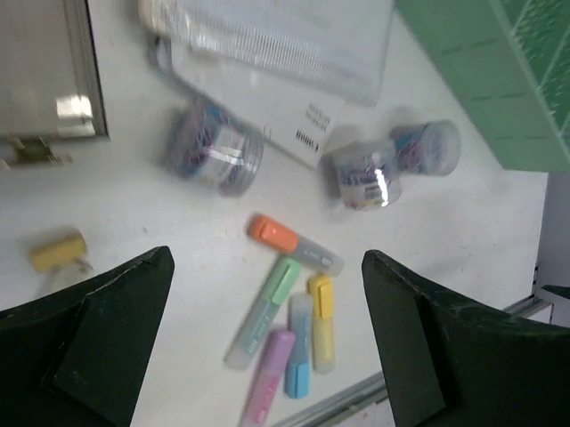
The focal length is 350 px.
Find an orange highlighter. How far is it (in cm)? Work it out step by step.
Position in the image: (265, 230)
Opposite edges: (290, 257), (301, 236)
Size in pixels = sqrt((301 - 290)^2 + (257 - 236)^2) = 24 px
True size: about 2.2 cm
Depth = focal length * true size / size in pixels = 350 * 2.2 / 24 = 32.1 cm
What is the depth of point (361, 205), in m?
0.331
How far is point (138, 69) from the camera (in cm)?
25.0
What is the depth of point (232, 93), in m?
0.273
